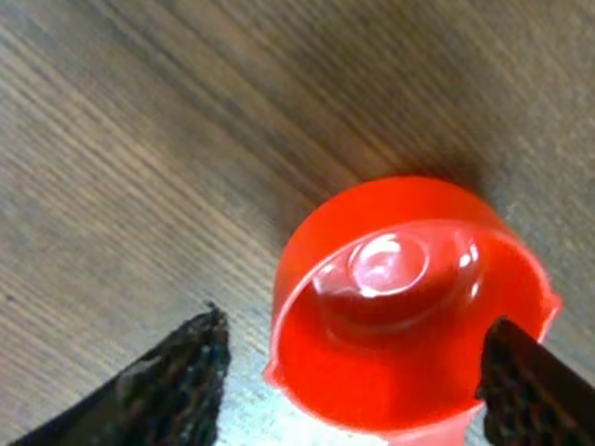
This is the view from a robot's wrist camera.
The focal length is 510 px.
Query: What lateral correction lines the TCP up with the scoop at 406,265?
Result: right by 1.1cm
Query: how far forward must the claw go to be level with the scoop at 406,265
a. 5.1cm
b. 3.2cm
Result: b. 3.2cm
